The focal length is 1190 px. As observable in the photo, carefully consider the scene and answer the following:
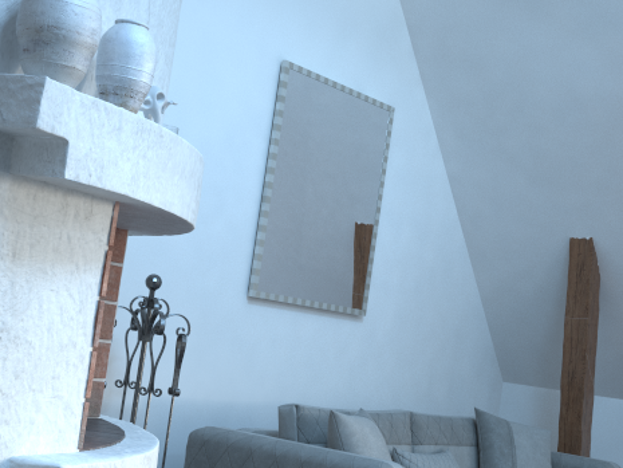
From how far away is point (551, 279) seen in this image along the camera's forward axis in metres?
7.20

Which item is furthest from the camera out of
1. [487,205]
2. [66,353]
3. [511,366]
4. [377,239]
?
[511,366]

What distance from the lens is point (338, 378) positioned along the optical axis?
6.51 m

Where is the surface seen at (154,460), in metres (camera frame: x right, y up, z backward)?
(-0.49, -0.72, -3.77)

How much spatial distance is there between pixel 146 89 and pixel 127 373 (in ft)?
6.82

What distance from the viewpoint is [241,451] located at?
5091 mm

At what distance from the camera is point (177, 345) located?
5.04 m

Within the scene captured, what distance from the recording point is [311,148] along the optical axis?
616 centimetres

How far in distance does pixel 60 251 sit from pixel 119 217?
0.74 metres

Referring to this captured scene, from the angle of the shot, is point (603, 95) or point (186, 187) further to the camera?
point (603, 95)

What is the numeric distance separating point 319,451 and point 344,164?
77.1 inches

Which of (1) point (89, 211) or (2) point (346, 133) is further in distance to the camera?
(2) point (346, 133)

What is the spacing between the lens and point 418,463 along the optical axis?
5690mm

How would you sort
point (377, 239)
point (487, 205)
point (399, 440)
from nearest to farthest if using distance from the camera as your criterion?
point (399, 440), point (377, 239), point (487, 205)

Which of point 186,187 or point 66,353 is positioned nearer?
point 66,353

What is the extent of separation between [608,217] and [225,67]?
95.7 inches

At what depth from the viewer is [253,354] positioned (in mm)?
5955

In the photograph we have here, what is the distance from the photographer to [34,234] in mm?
3162

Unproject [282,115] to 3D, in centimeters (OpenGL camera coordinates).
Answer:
(-14, 58, -597)

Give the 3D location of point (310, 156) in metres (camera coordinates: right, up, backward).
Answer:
(0.00, 0.40, -6.16)

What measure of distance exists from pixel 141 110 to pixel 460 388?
453cm

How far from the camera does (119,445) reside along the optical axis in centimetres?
368

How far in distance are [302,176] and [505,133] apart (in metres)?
1.39
